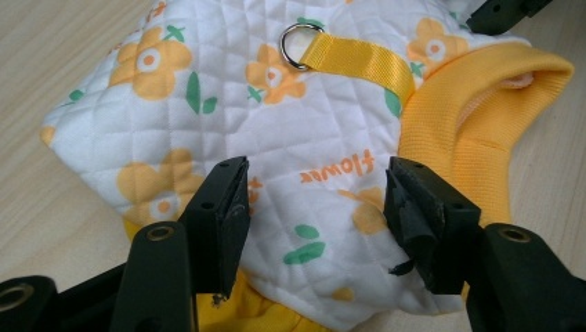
If I'm looking through this camera, how far away is the yellow webbing strap at (360, 58)? (in inches) Reply in plain English. Answer: The camera is 4.4 inches from the yellow webbing strap at (360, 58).
what is distance of the small pet vest at (277, 139) to the camera
(in inches) Reply in plain English. Answer: Somewhere near 4.2 inches.
Give an estimate of the distance between the small pet vest at (277, 139) and the yellow webbing strap at (360, 58). (in inches) Reply in plain English. Answer: Close to 1.7 inches.
Find the depth of the spot at (190, 44). (in inches) Reply in plain English. Answer: That's 4.3 inches.
From this vantage point, how far off is the spot at (300, 80)? (in inches) Reply in plain English. Answer: About 4.7 inches from the camera.
Work out how far the spot at (181, 121) is from the camera's viewpoint. (in inches) Reply in plain English. Answer: Somewhere near 3.8 inches.
What's the depth of the spot at (212, 181) in this frame? (in inches) Reply in plain English. Answer: Maybe 3.2 inches.
Now find how far the spot at (212, 181) is from the spot at (26, 223). (in inches) Reply in plain English. Answer: Estimated: 3.9 inches.
